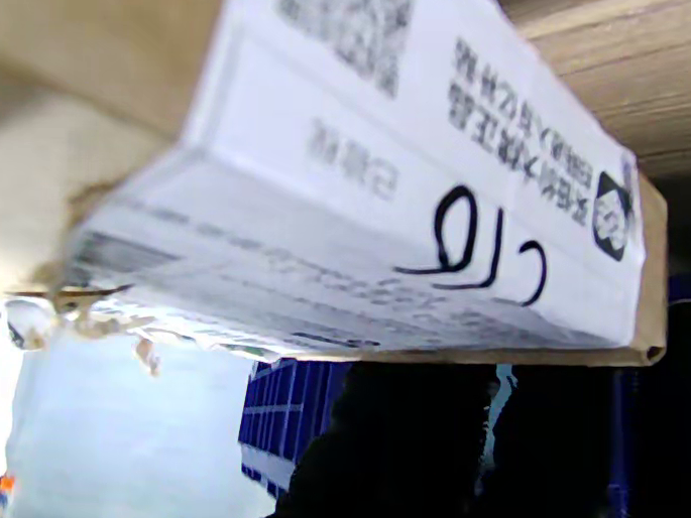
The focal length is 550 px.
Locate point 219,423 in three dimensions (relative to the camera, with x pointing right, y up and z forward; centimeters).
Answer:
(-17.5, -23.2, 77.9)

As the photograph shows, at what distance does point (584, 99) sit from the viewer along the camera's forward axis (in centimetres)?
16.0

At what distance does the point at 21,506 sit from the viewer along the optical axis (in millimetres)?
934

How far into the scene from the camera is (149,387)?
33.95 inches

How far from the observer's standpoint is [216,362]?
804 millimetres

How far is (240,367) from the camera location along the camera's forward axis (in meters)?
0.777

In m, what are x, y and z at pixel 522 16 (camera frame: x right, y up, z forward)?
(0.044, 0.060, 0.137)

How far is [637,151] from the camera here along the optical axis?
0.582 ft

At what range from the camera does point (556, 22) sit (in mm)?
137

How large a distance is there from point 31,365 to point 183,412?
37.9 cm

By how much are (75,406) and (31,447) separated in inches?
4.59

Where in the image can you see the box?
(80, 75)

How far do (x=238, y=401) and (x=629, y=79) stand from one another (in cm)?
70.2

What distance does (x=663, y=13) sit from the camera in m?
0.126

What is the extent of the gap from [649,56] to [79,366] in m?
0.997
